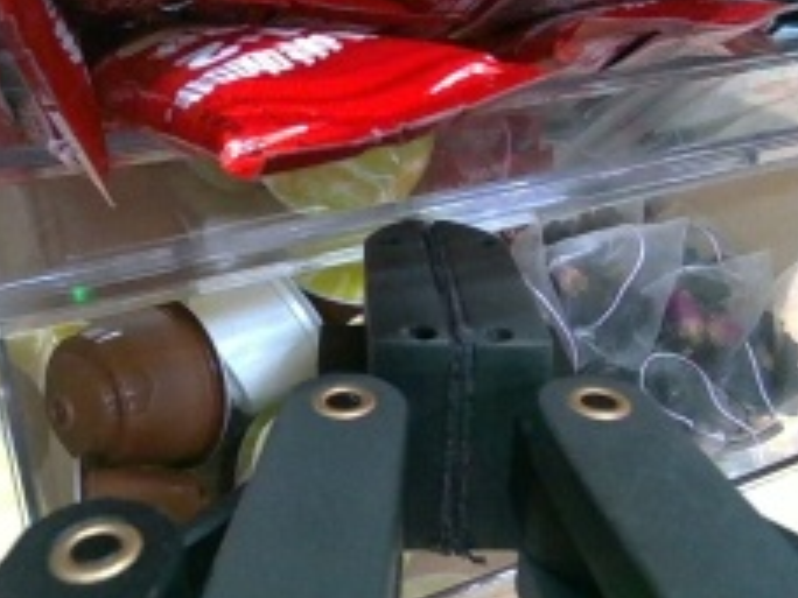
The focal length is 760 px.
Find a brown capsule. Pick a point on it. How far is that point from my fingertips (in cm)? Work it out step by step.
Where the fingertips would meet: at (445, 311), depth ≈ 11.2 cm
Brown capsule: at (134, 389), depth ≈ 19.5 cm
Ahead = object depth - fingertip depth = 19.5 - 11.2 = 8.3 cm
Right of the fingertips ≈ -7.3 cm
Down from the fingertips ≈ 2.2 cm
Straight-line distance = √(ahead² + right² + down²) = √(8.3² + (-7.3)² + 2.2²) = 11.3 cm
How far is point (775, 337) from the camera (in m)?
0.258
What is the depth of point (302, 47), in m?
0.070
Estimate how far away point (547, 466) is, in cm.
7.3
